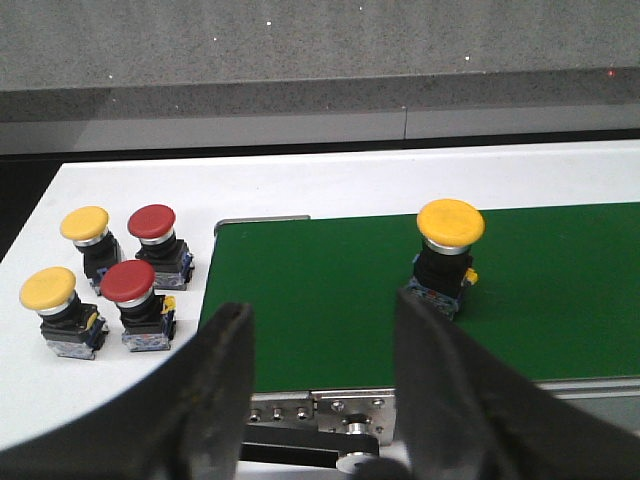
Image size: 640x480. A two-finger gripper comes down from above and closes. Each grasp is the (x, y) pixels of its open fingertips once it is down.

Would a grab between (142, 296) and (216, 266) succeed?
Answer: No

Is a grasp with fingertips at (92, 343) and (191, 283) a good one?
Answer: Yes

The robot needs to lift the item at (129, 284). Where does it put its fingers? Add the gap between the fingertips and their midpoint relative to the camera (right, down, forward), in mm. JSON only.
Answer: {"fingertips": [[99, 323], [176, 286]], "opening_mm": 60, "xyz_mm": [-139, 66, 377]}

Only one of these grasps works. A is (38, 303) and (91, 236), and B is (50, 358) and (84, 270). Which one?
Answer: B

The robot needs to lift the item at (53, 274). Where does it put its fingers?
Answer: [[35, 354], [90, 274]]

